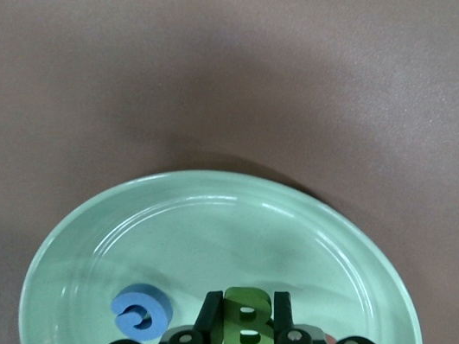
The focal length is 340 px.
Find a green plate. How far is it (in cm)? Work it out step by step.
Position in the image: (190, 233)
Edge pixels: (25, 280), (392, 268)
Apparent size = √((392 - 25)² + (280 - 268)²) = 367 px
Physical size ≈ 16.8 cm
Distance from the camera = focal length × physical size / apparent size = 340 × 16.8 / 367 = 15.6 cm
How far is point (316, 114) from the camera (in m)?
0.152
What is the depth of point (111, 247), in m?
0.172
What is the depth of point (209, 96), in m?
0.153
